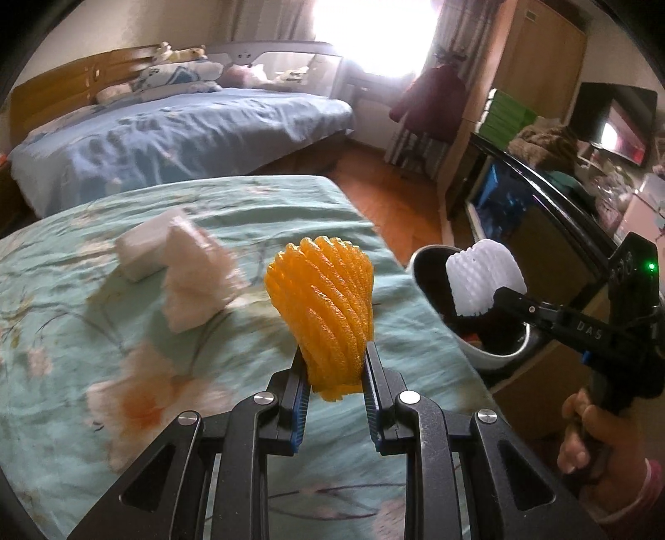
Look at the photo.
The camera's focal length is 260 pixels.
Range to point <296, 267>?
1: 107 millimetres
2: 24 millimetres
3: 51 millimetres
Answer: 1: 107 millimetres
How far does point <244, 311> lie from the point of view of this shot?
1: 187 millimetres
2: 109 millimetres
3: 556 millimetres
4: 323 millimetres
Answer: 1: 187 millimetres
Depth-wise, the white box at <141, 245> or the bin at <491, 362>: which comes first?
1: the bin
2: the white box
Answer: 2: the white box
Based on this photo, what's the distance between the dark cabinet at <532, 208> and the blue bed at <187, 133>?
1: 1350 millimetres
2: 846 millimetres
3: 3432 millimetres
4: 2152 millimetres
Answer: 2: 846 millimetres
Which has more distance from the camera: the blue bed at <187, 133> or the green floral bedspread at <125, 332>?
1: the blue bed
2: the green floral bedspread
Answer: 1: the blue bed
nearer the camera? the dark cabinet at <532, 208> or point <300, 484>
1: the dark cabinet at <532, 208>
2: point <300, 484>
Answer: 2: point <300, 484>
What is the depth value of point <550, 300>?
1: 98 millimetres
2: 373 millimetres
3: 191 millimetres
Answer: 2: 373 millimetres
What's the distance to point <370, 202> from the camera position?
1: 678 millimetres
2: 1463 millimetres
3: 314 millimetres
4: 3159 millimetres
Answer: 2: 1463 millimetres
